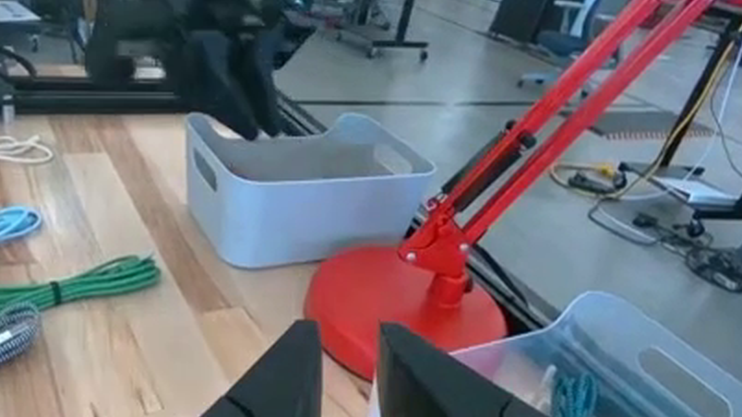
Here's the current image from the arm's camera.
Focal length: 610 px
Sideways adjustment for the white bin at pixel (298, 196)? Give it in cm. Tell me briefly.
My estimate is 0.7 centimetres left.

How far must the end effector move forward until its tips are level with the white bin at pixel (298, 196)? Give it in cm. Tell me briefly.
34.2 centimetres.

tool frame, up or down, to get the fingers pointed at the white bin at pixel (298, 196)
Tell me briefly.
Go down.

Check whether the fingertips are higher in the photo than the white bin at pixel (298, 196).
No.

